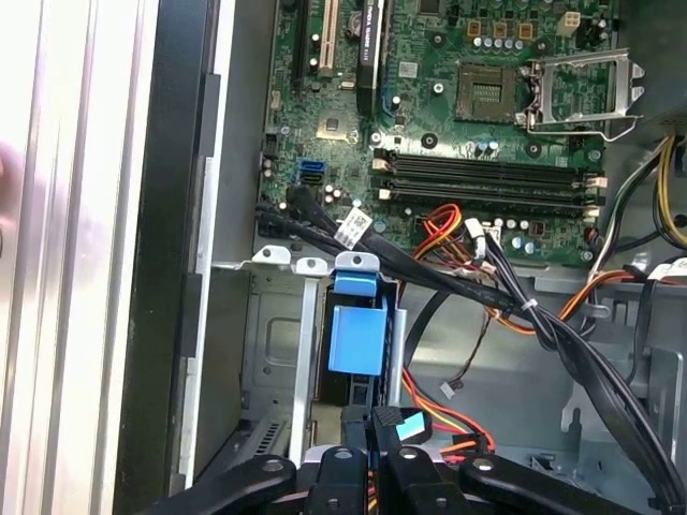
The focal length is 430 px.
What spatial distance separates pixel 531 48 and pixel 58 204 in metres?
0.383

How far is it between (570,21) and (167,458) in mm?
358

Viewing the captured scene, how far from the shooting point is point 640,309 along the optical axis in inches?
9.15

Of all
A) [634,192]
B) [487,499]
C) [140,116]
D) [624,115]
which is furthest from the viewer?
[140,116]

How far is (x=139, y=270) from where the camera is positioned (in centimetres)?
15.5

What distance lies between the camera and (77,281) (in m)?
0.339

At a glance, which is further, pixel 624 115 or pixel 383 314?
pixel 624 115

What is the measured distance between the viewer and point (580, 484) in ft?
0.951

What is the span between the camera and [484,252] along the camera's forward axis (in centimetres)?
25.6

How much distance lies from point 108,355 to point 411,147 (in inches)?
11.24

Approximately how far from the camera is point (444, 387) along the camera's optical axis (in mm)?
318

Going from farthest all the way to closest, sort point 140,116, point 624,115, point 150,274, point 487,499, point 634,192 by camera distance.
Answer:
1. point 140,116
2. point 634,192
3. point 624,115
4. point 150,274
5. point 487,499

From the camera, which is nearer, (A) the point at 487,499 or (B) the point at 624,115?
(A) the point at 487,499

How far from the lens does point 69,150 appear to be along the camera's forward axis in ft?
1.114

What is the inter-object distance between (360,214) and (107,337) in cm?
23.8

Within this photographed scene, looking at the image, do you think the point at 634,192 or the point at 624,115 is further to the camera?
the point at 634,192

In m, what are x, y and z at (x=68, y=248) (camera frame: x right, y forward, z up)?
(-0.219, 0.340, 0.011)

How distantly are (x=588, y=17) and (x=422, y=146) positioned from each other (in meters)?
0.152

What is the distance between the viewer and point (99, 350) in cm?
33.7

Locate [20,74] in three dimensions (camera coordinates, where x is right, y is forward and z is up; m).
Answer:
(-0.259, 0.341, 0.152)

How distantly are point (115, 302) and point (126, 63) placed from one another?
19.1 cm

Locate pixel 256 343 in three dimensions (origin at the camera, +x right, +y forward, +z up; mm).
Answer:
(-65, 326, -62)

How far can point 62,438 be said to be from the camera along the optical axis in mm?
337
